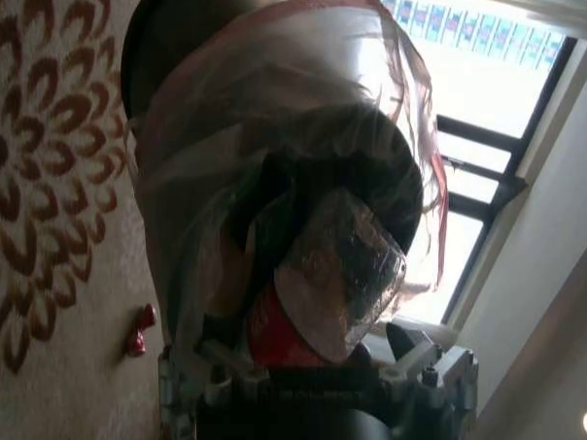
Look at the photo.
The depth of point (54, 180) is 0.5 m.
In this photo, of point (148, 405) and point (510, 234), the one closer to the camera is point (148, 405).
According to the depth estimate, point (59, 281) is 0.6 m from the camera.
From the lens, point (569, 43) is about 2.6 m away.
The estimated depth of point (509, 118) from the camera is 2.9 m.
